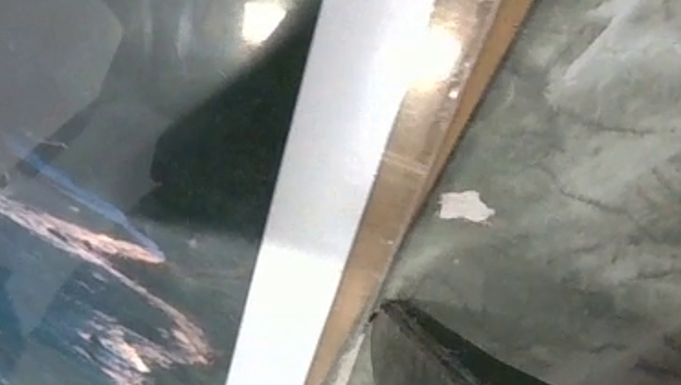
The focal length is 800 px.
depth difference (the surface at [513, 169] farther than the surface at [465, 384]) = 1.2 inches
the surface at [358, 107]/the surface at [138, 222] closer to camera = The surface at [358, 107]
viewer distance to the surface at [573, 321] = 5.6 inches
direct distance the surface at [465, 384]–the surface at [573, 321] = 1.8 inches
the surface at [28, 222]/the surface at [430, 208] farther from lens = The surface at [28, 222]
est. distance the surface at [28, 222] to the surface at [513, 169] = 4.4 inches
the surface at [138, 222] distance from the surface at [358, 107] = 2.4 inches
